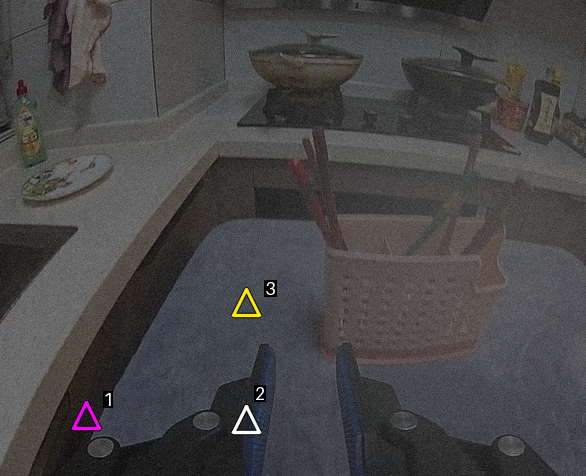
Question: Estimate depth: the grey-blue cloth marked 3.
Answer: 44.1 centimeters.

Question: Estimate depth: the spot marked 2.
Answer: 8.0 centimeters.

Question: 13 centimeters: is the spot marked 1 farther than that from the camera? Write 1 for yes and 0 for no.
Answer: 1

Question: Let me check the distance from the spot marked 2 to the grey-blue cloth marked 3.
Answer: 36.5 centimeters.

